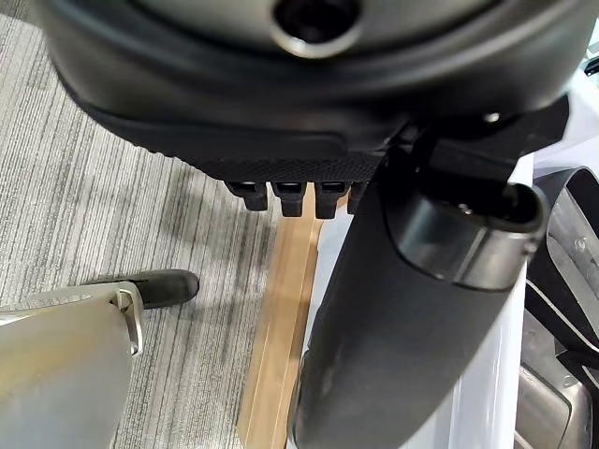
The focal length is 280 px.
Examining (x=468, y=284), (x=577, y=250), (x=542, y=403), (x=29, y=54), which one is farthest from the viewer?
(x=29, y=54)

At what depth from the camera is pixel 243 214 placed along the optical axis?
583 mm

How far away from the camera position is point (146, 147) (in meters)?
0.064

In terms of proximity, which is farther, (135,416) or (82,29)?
(135,416)

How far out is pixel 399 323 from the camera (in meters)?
0.076

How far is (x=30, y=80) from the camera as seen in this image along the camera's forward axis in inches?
18.84

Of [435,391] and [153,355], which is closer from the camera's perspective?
[435,391]

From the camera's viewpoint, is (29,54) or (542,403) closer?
(542,403)

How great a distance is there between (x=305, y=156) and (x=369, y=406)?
81 mm

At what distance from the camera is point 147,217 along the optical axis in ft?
1.710

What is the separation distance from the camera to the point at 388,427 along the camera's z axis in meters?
0.096

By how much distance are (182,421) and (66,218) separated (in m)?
0.416

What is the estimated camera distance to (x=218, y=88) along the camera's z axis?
5.0cm

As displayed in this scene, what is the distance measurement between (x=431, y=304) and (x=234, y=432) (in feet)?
2.105

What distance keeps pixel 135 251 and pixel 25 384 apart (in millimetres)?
406

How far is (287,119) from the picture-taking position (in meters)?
0.055

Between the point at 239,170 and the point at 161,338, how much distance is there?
0.536 metres

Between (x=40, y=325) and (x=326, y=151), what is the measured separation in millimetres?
209

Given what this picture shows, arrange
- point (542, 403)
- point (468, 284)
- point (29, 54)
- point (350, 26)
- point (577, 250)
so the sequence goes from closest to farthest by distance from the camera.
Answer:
point (350, 26) → point (468, 284) → point (542, 403) → point (577, 250) → point (29, 54)

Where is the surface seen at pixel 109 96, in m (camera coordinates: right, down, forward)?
(-0.038, -0.026, 0.053)

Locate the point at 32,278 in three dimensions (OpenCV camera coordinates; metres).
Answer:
(-0.464, 0.067, 0.465)

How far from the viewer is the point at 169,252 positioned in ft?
1.736

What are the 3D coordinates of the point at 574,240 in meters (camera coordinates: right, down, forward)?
(0.288, 0.004, 0.315)
